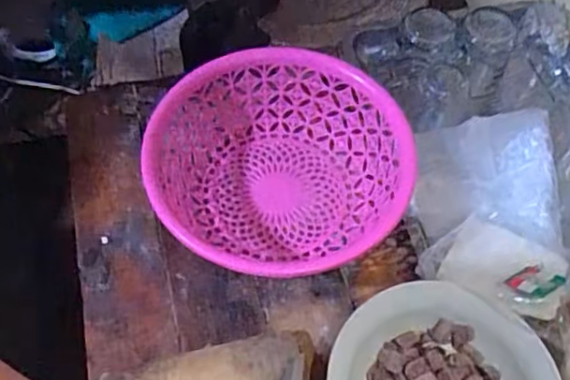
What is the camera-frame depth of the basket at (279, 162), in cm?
66.3
